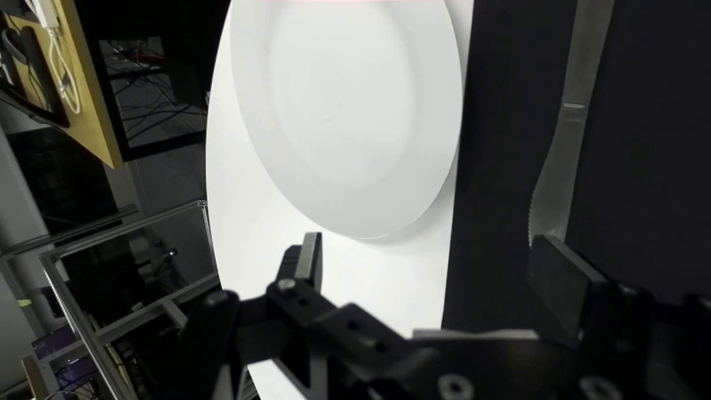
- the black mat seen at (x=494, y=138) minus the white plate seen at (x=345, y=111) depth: -7 cm.
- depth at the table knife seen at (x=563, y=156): 21 cm.
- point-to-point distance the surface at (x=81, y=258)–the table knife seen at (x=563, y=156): 416 cm.
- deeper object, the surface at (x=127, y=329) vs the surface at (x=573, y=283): The surface at (x=127, y=329).
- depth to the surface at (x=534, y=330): 26 cm.
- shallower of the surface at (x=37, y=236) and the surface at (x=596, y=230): The surface at (x=596, y=230).
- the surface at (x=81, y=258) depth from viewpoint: 344 cm.
